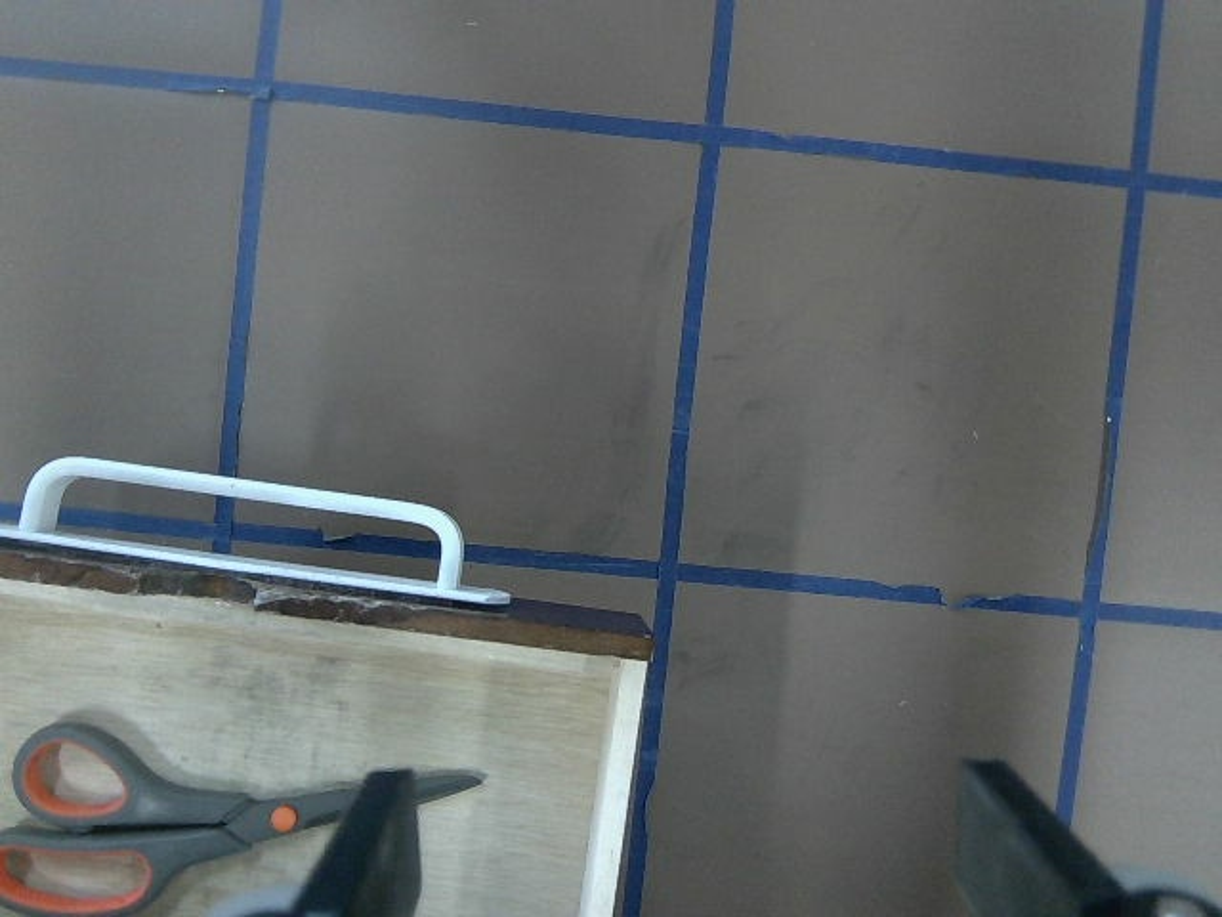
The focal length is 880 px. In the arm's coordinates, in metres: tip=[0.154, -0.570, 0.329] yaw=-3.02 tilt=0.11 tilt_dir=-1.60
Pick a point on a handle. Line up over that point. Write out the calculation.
Handle: pixel (138, 797)
Going straight down, the gripper lands at: (644, 630)
Offset right in the picture ≈ -0.204 m
Offset up in the picture ≈ -0.072 m
Picture right, in the arm's axes = (cos(yaw), sin(yaw)) = (cos(-3.02), sin(-3.02)) = (-0.993, -0.121)
Picture up, in the arm's axes = (-sin(yaw), cos(yaw)) = (0.121, -0.993)
Move = offset right · picture right + offset up · picture up = -0.204 · (-0.993, -0.121) + (-0.072) · (0.121, -0.993) = (0.194, 0.096) m
Target = tip + move = (0.154, -0.570) + (0.194, 0.096) = (0.348, -0.474) m
Distance to move = √(0.194² + 0.096²) = 0.216 m
Lined up before the move (within 0.02 m)? 0.216 ≥ 0.02, so no
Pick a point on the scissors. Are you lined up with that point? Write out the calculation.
Scissors: pixel (128, 839)
Going straight down, the gripper lands at: (644, 630)
Offset right in the picture ≈ -0.206 m
Offset up in the picture ≈ -0.088 m
Picture right, in the arm's axes = (cos(yaw), sin(yaw)) = (cos(-3.02), sin(-3.02)) = (-0.993, -0.121)
Picture up, in the arm's axes = (-sin(yaw), cos(yaw)) = (0.121, -0.993)
Move = offset right · picture right + offset up · picture up = -0.206 · (-0.993, -0.121) + (-0.088) · (0.121, -0.993) = (0.194, 0.112) m
Target = tip + move = (0.154, -0.570) + (0.194, 0.112) = (0.348, -0.458) m
Distance to move = √(0.194² + 0.112²) = 0.224 m
Lined up (within 0.02 m)? 0.224 ≥ 0.02, so no
